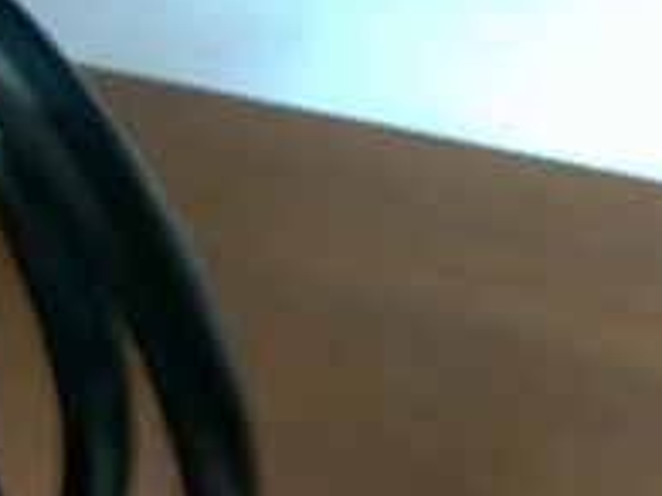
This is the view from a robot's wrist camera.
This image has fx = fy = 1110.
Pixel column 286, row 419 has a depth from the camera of 621 millimeters.
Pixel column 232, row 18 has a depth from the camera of 828 millimeters.
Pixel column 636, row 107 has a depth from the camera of 662 millimeters.
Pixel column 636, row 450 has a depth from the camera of 548 millimeters.
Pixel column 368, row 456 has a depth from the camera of 586 millimeters.
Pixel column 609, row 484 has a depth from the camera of 537 millimeters.
